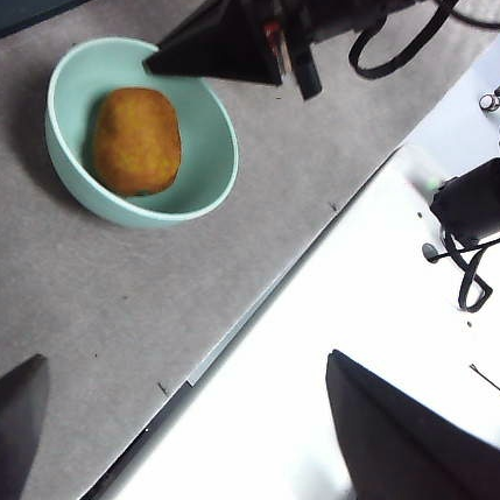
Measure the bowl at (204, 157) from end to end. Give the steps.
Real span: about 11.7 cm
Edge pixels: (141, 40), (141, 227)
Span in pixels = 227 - 40 = 187 px
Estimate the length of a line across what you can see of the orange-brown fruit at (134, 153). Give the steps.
Real span: about 7.0 cm
Edge pixels: (134, 86), (134, 195)
Span in pixels = 195 - 86 = 109 px
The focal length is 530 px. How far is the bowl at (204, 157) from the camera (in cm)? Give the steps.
Depth = focal length * real span / span in pixels = 530 * 11.7 / 187 = 33.2 cm
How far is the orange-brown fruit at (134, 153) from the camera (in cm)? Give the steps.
Depth = focal length * real span / span in pixels = 530 * 7.0 / 109 = 34.0 cm
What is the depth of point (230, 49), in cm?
31.6
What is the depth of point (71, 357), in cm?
30.4
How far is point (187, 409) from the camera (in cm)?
32.4
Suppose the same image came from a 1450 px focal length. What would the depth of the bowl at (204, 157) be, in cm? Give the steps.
Depth = focal length * real span / span in pixels = 1450 * 11.7 / 187 = 90.7 cm
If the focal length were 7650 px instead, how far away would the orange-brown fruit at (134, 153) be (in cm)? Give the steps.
Depth = focal length * real span / span in pixels = 7650 * 7.0 / 109 = 491.3 cm
